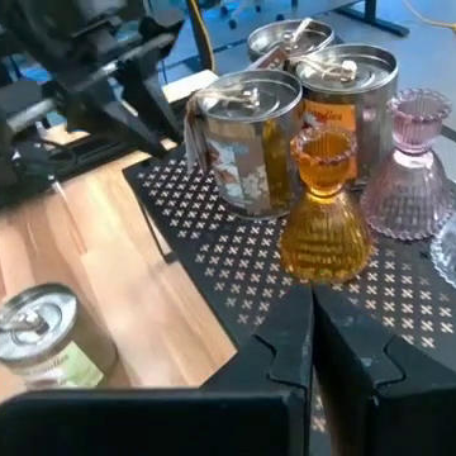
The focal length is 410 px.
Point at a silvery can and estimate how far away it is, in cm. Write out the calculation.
Position in the image: (251, 107)
Endpoints: (250, 70), (250, 217)
Span in pixels = 217 - 70 = 147 px
Real span ≈ 10.7 cm
Distance = focal length · real span / span in pixels = 410 · 10.7 / 147 = 29.8 cm
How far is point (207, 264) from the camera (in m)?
0.29
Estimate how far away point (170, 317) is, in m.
0.43
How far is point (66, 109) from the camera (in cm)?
30.8
